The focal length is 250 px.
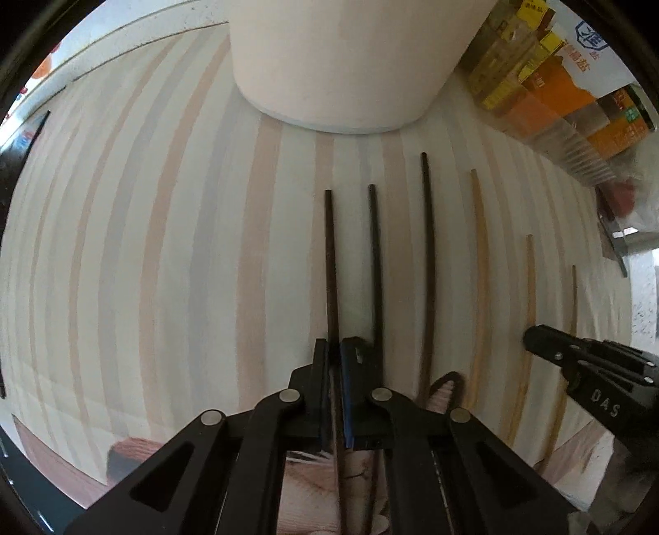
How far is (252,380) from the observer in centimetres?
11.3

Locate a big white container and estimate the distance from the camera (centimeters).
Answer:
[338, 62], 8.5 centimeters

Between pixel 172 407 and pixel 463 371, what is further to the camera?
pixel 463 371

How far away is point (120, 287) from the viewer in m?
0.11

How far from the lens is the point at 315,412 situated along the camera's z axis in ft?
0.24

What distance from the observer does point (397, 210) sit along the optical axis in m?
0.14

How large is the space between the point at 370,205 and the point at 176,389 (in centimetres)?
14.7

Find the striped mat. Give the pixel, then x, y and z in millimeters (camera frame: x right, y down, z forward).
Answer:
(164, 267), at (-90, -6, 114)

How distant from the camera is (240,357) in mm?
114

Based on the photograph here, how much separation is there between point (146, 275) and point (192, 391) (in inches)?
2.66

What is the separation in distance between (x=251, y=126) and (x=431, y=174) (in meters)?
0.12

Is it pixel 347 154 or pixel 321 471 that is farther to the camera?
pixel 347 154

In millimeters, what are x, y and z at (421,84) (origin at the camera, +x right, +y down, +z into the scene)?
(51, -112, 106)

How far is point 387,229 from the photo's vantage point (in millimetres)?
133

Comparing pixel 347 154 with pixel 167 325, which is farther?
pixel 347 154

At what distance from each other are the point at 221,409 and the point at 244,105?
0.18 metres

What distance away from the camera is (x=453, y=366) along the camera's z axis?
5.07 inches

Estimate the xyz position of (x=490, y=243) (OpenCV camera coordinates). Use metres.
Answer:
(0.105, -0.023, 0.142)

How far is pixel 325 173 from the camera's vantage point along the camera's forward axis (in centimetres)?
13.2
